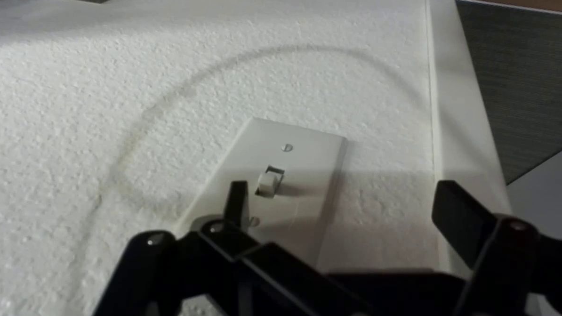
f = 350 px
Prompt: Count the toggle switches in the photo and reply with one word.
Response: One

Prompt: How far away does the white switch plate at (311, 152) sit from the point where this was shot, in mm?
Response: Approximately 212 mm.

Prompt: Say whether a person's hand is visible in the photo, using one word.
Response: No

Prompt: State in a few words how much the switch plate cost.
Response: Can't tell from the photo

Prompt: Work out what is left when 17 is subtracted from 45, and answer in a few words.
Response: 28 is left

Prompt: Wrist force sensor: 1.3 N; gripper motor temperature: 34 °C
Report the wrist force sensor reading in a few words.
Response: 1.3 N

